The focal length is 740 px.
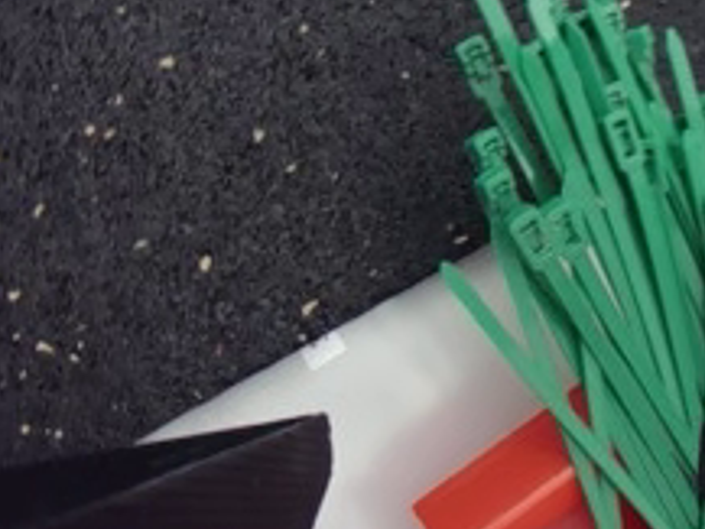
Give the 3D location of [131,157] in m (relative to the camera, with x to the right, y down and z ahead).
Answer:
(-0.077, -0.036, 0.246)

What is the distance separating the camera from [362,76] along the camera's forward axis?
0.26m

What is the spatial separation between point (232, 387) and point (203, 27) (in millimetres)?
126

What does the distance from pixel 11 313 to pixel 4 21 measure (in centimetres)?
10.6

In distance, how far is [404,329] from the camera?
0.852 feet

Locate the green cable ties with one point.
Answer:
(635, 296)

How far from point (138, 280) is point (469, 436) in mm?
127

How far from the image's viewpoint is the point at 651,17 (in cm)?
27.0

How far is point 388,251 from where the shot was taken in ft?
0.82

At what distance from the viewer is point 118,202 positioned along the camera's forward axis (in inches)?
9.62

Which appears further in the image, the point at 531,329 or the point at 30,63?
the point at 30,63

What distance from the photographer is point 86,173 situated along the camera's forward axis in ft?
0.80

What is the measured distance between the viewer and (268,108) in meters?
0.25

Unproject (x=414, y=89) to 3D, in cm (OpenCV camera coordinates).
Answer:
(2.1, -6.2, 25.7)

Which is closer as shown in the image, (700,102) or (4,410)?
(700,102)

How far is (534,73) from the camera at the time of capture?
0.542 feet

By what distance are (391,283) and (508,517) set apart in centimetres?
9.1
